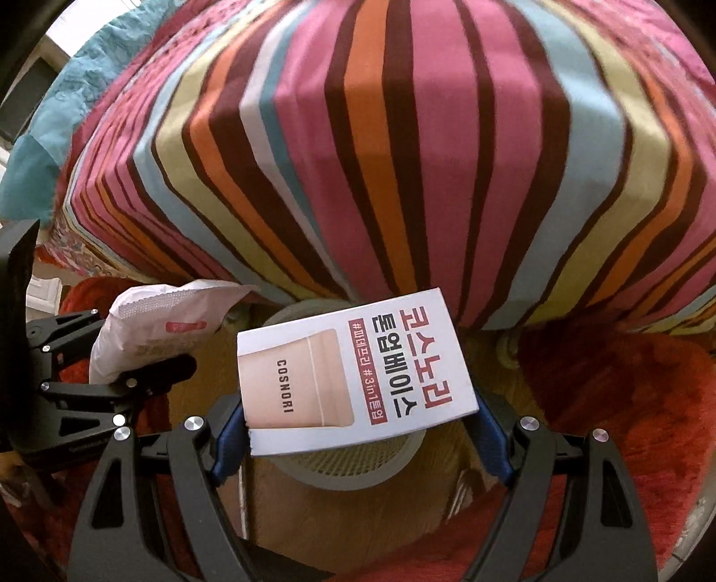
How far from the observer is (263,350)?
0.294 ft

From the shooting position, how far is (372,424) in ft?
0.252

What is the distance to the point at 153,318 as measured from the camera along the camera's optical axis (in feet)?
0.334

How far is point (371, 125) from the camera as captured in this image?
9.9 centimetres

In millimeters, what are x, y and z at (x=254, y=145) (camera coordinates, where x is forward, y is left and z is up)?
(116, 54, 75)

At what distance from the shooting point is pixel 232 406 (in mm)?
83

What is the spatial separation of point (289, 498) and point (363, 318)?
0.647 metres

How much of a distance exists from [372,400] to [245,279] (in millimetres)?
236

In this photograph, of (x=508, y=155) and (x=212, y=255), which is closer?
(x=508, y=155)

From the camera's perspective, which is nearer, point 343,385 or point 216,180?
point 343,385

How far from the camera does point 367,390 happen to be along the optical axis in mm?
81

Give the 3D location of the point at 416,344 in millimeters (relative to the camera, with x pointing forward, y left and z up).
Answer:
(87, -18, -16)

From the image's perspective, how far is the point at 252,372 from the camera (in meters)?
0.086

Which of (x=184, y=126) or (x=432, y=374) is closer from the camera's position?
(x=432, y=374)

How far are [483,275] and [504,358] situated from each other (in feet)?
1.197

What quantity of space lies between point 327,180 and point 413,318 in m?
0.083

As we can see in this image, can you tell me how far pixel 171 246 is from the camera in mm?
228

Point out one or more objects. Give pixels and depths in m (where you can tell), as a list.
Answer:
- red shaggy rug [627,403]
- white COSNORI carton [353,370]: 0.084 m
- striped cover [402,156]: 0.107 m
- wooden floor [278,505]: 0.497 m
